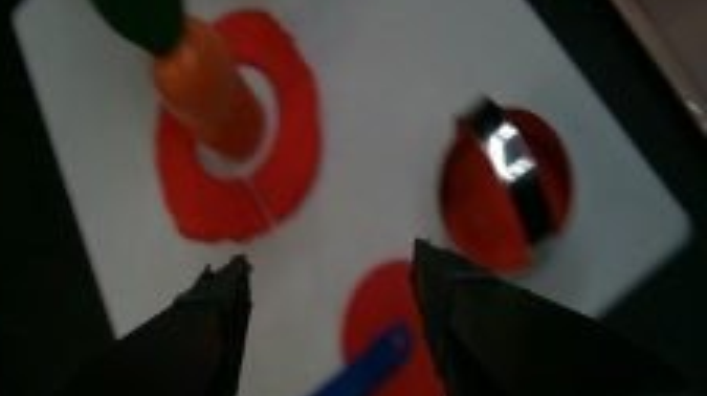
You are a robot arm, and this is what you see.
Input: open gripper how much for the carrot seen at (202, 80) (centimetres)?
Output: 3.7 cm
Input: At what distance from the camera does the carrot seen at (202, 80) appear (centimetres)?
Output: 24.0 cm
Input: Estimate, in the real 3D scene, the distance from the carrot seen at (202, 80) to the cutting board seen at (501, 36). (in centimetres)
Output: 15.6 cm
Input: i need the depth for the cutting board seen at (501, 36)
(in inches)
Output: 10.2 in
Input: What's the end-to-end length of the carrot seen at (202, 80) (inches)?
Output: 2.9 in
